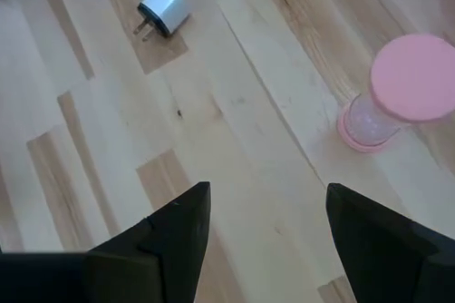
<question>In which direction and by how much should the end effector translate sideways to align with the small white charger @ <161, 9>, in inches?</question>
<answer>3.1 in left</answer>
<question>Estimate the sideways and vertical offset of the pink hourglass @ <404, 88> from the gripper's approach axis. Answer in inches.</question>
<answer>2.6 in right, then 1.3 in up</answer>
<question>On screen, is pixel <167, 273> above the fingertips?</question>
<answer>No</answer>
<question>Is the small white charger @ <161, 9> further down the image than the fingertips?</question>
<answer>No</answer>
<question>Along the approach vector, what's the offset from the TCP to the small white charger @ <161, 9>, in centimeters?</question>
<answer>Roughly 17.5 cm</answer>
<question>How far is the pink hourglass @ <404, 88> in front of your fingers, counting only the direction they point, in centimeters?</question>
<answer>Roughly 4.4 cm</answer>
